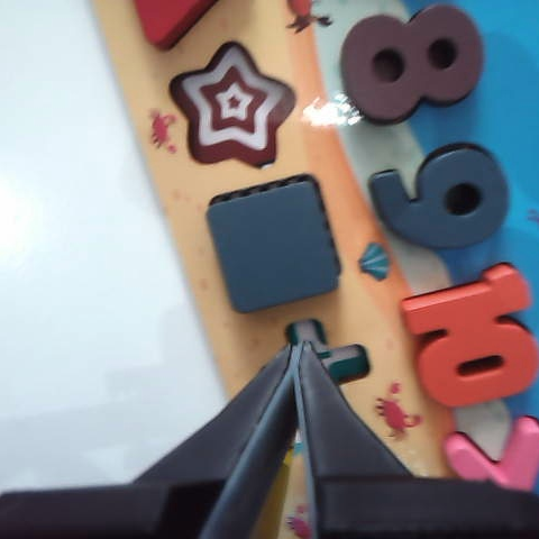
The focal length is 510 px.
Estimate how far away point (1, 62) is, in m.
0.137
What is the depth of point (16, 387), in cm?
14.8
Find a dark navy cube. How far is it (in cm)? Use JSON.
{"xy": [272, 236], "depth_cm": 14.7}
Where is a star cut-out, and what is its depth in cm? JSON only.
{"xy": [227, 129], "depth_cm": 14.9}
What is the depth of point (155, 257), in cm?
15.3
